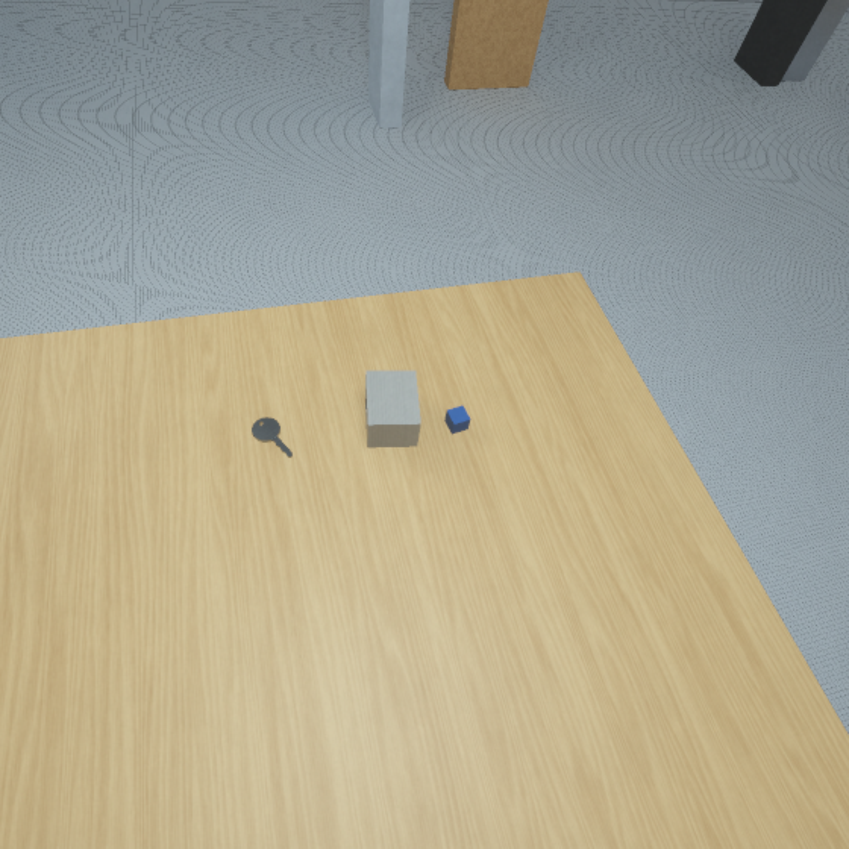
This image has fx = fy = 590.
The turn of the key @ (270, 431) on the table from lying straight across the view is 29 deg.
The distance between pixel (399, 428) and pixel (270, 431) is 12.9 cm.
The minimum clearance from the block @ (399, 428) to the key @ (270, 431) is 7.3 cm.
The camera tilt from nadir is 34 deg.
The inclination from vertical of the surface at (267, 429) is 89 deg.
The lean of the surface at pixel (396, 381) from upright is 90 deg.
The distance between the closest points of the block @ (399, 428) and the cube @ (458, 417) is 3.1 cm.
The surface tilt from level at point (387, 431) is 88 deg.
